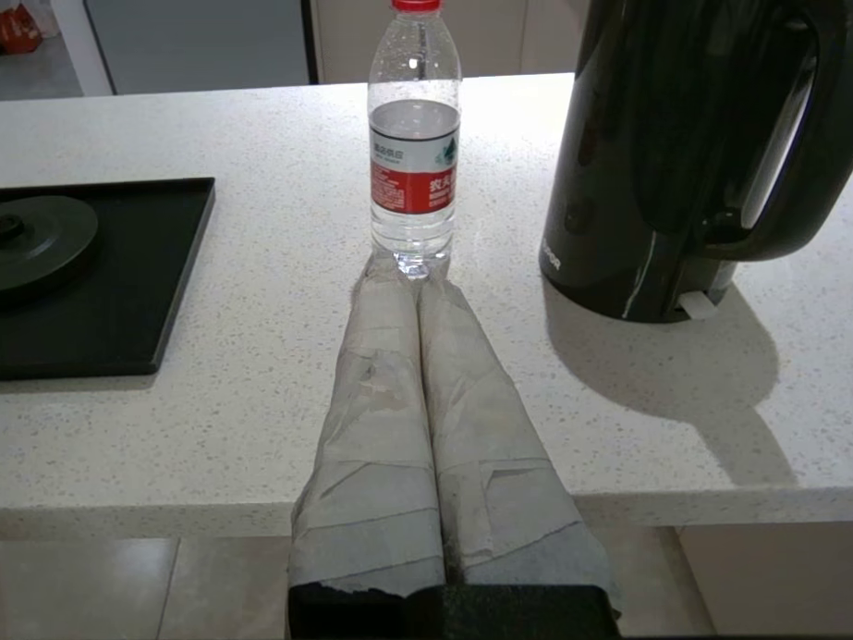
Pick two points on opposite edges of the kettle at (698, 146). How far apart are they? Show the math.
True size: about 15.4 cm
Edge pixels: (566, 119), (849, 177)
Apparent size = sqrt((849 - 566)^2 + (177 - 119)^2) = 289 px
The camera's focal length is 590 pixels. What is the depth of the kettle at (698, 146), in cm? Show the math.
Distance from the camera = focal length * true size / apparent size = 590 * 15.4 / 289 = 31.4 cm
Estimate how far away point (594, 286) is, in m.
0.41
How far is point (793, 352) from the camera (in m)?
0.39
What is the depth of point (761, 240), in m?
0.30
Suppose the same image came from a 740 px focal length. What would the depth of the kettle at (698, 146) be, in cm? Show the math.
Distance from the camera = focal length * true size / apparent size = 740 * 15.4 / 289 = 39.4 cm
